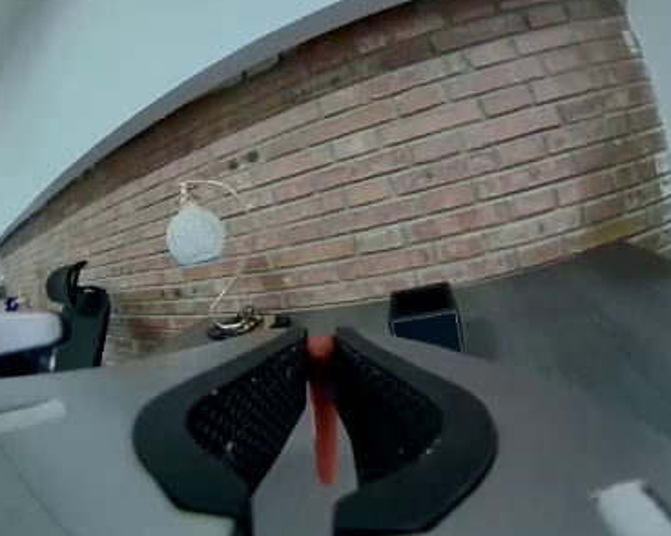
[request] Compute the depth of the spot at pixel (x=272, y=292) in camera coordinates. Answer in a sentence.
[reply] The image puts the spot at pixel (x=272, y=292) at a depth of 0.790 metres.
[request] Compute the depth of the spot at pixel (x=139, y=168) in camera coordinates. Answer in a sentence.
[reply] The image puts the spot at pixel (x=139, y=168) at a depth of 0.819 metres.
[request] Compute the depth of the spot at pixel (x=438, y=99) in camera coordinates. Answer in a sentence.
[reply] The image puts the spot at pixel (x=438, y=99) at a depth of 0.510 metres.
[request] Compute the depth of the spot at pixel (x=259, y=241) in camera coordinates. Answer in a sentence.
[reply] The image puts the spot at pixel (x=259, y=241) at a depth of 0.752 metres.
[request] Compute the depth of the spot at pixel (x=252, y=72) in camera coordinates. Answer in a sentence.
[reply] The image puts the spot at pixel (x=252, y=72) at a depth of 0.600 metres.
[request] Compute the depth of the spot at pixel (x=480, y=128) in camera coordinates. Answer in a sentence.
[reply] The image puts the spot at pixel (x=480, y=128) at a depth of 0.507 metres.
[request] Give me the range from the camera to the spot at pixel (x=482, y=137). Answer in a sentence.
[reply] The depth at the spot at pixel (x=482, y=137) is 0.512 metres.
